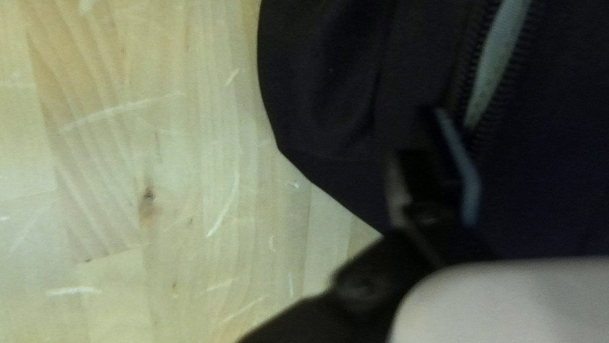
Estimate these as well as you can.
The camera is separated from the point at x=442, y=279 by 8.0 centimetres.
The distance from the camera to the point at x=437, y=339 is 7.1 centimetres.
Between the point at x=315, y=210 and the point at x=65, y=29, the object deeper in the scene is the point at x=315, y=210.
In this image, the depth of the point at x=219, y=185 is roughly 25.2 centimetres.
